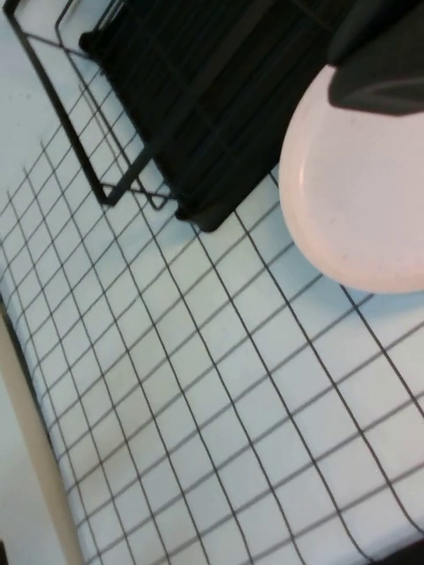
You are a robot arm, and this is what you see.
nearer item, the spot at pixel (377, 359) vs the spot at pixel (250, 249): The spot at pixel (377, 359).
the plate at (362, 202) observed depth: 39.0 cm.
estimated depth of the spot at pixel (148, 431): 51.0 cm.
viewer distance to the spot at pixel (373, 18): 9.2 cm.
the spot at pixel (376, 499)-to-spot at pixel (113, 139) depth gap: 22.0 cm.
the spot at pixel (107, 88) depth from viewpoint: 59.7 cm.
